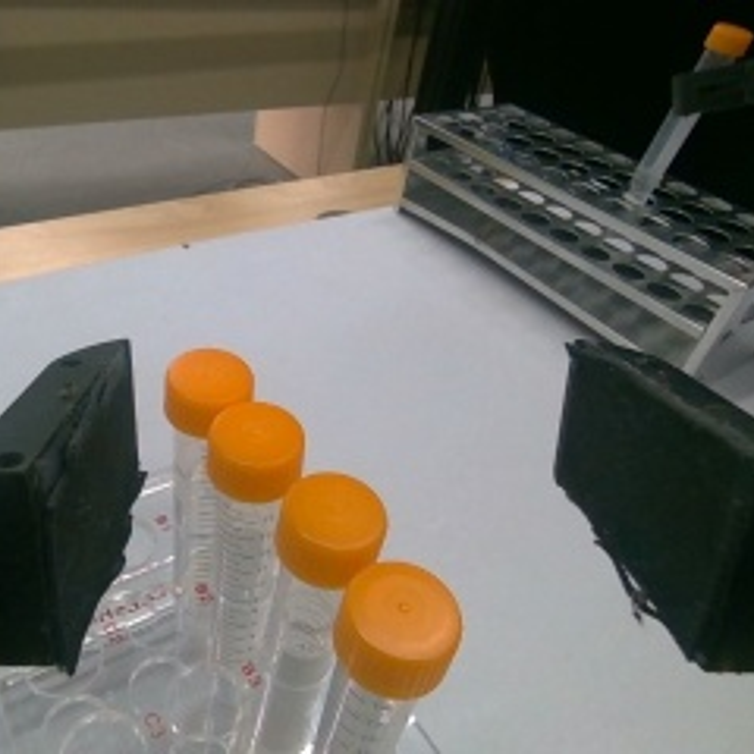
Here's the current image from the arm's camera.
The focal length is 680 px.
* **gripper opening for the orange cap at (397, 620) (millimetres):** 19
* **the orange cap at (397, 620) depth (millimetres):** 114
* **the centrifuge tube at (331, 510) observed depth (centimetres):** 13.1
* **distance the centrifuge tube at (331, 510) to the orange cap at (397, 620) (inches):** 1.0
